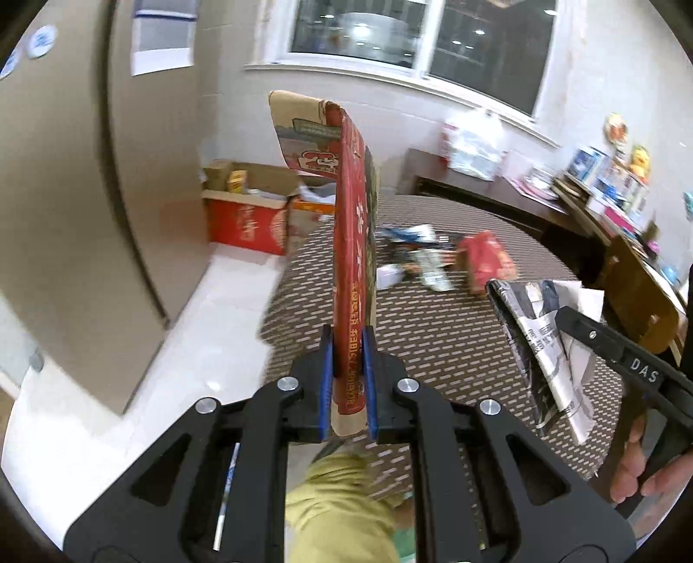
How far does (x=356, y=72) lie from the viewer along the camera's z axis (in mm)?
940

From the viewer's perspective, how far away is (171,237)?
2.753 feet

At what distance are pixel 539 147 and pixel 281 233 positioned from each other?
1.408 m

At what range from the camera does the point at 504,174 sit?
1.145 metres

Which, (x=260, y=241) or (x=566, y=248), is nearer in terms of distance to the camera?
(x=566, y=248)

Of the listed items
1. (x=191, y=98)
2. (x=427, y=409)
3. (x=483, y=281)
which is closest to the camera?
(x=427, y=409)

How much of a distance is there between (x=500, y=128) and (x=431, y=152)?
36.6 cm

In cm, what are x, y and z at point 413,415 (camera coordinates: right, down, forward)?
(1.9, 4.3, 6.8)

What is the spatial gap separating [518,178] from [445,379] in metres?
1.335

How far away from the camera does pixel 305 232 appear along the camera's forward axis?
1.157 metres

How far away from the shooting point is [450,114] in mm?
1016

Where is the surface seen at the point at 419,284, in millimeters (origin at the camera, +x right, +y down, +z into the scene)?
(89, 21, 327)

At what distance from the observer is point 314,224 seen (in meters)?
1.127

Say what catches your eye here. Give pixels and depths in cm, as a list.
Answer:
- open red cardboard box [246, 216]: 122.0 cm
- flattened red cardboard carton [353, 242]: 11.1 cm

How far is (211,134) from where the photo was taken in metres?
1.174

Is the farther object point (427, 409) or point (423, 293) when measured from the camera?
point (423, 293)

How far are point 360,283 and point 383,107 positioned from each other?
3.909 ft

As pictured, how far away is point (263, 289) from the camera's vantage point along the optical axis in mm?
1187
